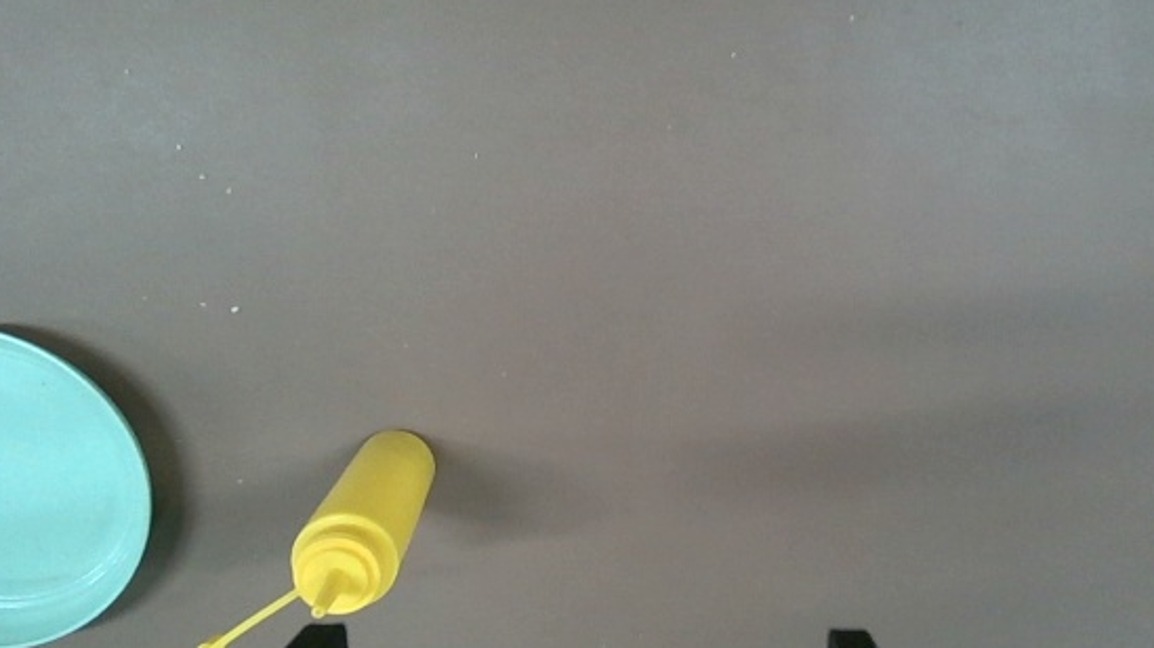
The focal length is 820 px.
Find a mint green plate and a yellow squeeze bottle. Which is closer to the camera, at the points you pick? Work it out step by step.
Mint green plate: pixel (59, 463), depth ≈ 48.3 cm
Yellow squeeze bottle: pixel (354, 541), depth ≈ 36.2 cm
Compare the depths: 36.2 < 48.3
Closer to the camera: yellow squeeze bottle
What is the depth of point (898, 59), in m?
0.481
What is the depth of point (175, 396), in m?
0.487
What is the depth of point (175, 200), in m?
0.464
